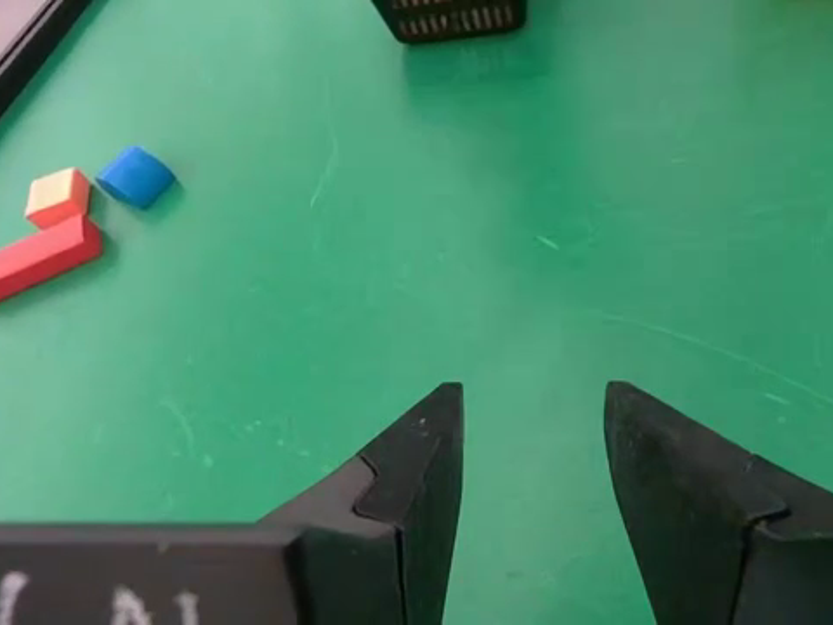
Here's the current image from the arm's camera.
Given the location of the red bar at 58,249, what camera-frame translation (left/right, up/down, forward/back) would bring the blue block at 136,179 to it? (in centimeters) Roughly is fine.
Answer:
3 to the left, 4 down, 2 back
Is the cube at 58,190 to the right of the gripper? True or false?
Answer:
false
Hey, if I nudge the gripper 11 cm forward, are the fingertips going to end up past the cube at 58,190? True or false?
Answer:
false
